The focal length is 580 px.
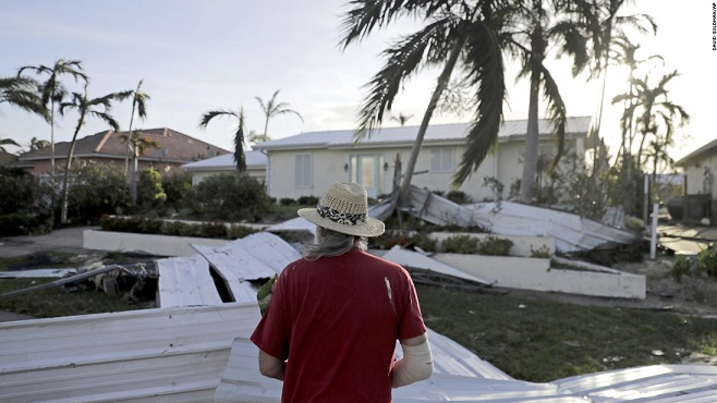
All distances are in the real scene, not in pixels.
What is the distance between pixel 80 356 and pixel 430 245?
25.1ft

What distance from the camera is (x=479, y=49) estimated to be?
11237 millimetres

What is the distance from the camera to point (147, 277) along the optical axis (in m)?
7.73

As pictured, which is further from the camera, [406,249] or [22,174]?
[22,174]

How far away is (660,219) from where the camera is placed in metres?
26.9

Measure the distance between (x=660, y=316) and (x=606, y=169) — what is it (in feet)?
25.4

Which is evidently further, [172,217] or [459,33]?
[172,217]

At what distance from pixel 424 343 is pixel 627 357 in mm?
4467

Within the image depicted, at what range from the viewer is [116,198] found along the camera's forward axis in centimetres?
2066

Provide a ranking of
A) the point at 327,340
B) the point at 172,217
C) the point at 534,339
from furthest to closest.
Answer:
1. the point at 172,217
2. the point at 534,339
3. the point at 327,340

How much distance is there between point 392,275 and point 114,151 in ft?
122

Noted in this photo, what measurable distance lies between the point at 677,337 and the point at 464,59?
23.7 ft

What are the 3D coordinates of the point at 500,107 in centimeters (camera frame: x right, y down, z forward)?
(263, -174, 1068)

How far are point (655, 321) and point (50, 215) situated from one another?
1870 cm

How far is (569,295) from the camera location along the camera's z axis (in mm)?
9147

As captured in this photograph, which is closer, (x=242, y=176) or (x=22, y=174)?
(x=242, y=176)

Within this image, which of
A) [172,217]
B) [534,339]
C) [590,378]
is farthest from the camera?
[172,217]

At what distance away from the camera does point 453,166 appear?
20.4m

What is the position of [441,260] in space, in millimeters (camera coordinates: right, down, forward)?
(1489, 1061, 10319)

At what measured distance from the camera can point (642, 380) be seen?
4620mm

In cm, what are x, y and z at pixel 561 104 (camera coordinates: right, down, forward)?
(421, -202, 1197)

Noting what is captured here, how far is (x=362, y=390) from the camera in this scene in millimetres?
2109

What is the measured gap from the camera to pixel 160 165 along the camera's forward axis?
3978 centimetres
